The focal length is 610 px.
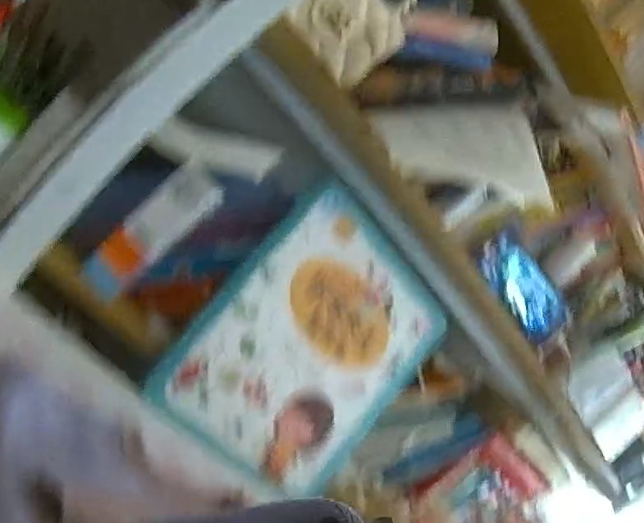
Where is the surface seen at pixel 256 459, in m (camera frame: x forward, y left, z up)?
(0.610, 0.070, -0.203)

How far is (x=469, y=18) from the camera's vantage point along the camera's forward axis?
0.607 metres

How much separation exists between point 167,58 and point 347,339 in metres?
0.345

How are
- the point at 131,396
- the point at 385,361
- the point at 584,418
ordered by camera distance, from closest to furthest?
the point at 131,396 < the point at 385,361 < the point at 584,418

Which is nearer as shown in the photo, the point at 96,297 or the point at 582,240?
the point at 96,297

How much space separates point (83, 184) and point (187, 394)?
0.222 metres

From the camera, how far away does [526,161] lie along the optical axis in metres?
0.607

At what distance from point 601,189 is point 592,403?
291 millimetres

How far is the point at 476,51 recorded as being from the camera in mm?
626

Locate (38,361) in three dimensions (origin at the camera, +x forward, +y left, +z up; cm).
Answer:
(43.6, 22.0, -6.8)

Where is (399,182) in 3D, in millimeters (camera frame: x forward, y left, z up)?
(590, -74, 78)

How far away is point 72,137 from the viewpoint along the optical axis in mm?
534

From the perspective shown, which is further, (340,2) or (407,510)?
(407,510)

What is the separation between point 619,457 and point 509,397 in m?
0.208

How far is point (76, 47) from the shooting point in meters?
0.696

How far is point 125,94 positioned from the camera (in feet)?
1.556

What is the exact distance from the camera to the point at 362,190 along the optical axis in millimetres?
703

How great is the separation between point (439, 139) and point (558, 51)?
264 mm

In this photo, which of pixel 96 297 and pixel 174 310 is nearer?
pixel 96 297

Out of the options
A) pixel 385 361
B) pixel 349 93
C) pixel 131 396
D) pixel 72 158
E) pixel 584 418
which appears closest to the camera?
pixel 72 158

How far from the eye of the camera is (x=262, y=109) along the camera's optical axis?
0.739m

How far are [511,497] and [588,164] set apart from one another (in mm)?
537

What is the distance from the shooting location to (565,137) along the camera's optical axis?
2.325 feet
